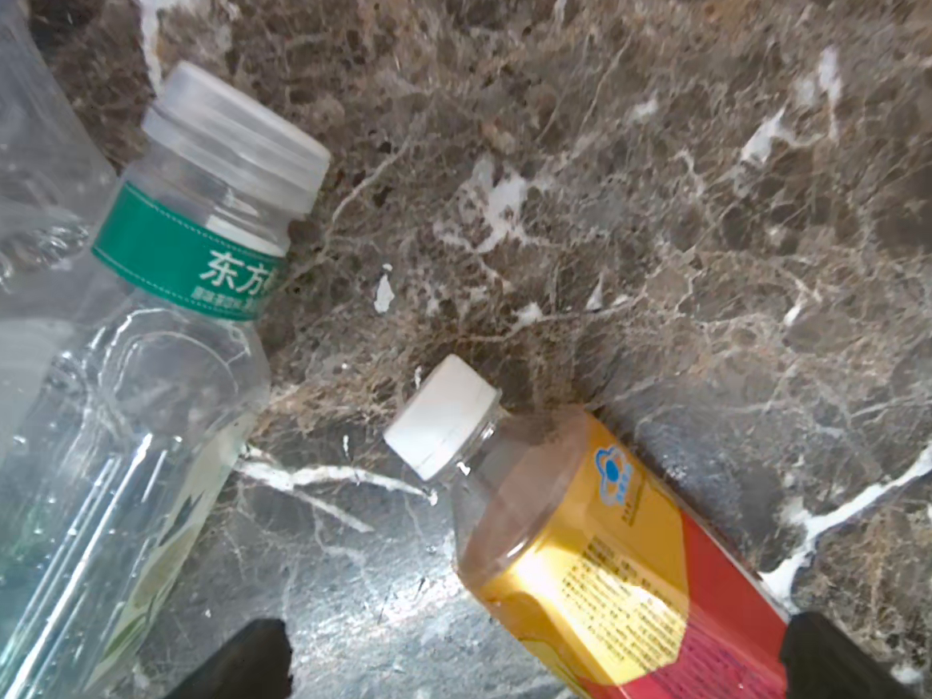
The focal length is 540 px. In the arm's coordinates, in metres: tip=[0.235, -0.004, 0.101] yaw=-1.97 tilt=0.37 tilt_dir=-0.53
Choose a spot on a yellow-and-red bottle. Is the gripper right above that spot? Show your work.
Yellow-and-red bottle: pixel (619, 585)
Spot straight below the gripper: (525, 546)
Offset right in the picture ≈ 0.023 m
Offset up in the picture ≈ -0.010 m
Picture right, in the arm's axes = (cos(yaw), sin(yaw)) = (cos(-1.97), sin(-1.97)) = (-0.389, -0.921)
Picture up, in the arm's axes = (-sin(yaw), cos(yaw)) = (0.921, -0.389)
Move = offset right × picture right + offset up × picture up = 0.023 × (-0.389, -0.921) + (-0.010) × (0.921, -0.389) = (-0.018, -0.017) m
Target = tip + move = (0.235, -0.004) + (-0.018, -0.017) = (0.217, -0.021) m
Distance to move = √((-0.018)² + (-0.017)²) = 0.025 m
Lined up (within 0.02 m)? 0.025 ≥ 0.02, so no
